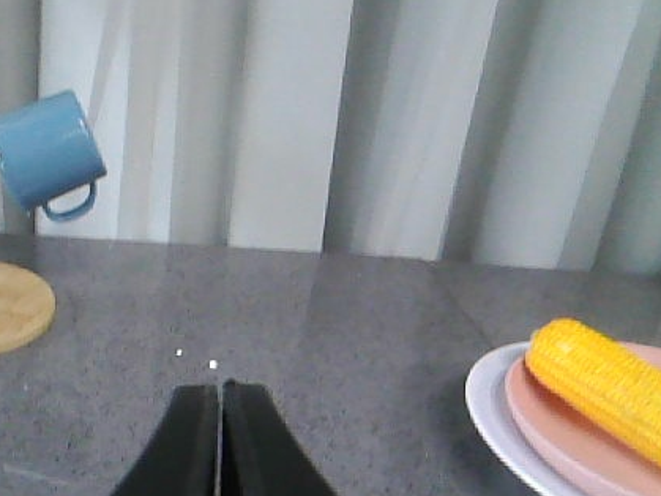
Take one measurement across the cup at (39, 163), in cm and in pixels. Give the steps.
Physical span ≈ 6.6 cm
Opposite edges: (3, 178), (94, 142)
Span in the image = sqrt((94 - 3)^2 + (178 - 142)^2) = 98 px
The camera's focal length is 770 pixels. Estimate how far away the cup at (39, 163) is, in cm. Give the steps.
Distance from the camera = focal length * physical span / span in the image = 770 * 6.6 / 98 = 51.9 cm
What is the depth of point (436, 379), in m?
0.584
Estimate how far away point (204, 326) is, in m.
0.616
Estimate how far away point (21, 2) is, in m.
0.680
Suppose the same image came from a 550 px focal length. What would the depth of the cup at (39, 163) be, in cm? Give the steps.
Distance from the camera = focal length * physical span / span in the image = 550 * 6.6 / 98 = 37.0 cm
